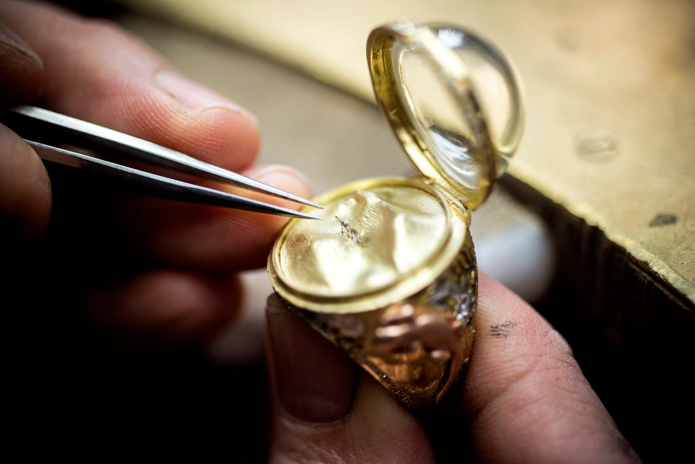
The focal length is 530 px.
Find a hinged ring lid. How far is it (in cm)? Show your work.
Pixel: (447, 103)
Edge pixels: (396, 23), (495, 177)
Apparent size = √((495 − 396)² + (177 − 23)²) = 183 px
True size ≈ 2.1 cm
Depth = focal length × true size ÷ apparent size = 530 × 2.1 ÷ 183 = 6.1 cm
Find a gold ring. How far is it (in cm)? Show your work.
Pixel: (404, 222)
Edge pixels: (370, 372), (451, 28)
Apparent size = √((451 − 370)² + (372 − 28)²) = 353 px
True size ≈ 3.7 cm
Depth = focal length × true size ÷ apparent size = 530 × 3.7 ÷ 353 = 5.6 cm
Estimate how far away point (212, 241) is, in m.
0.070
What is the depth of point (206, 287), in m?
0.078
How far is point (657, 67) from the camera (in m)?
0.093
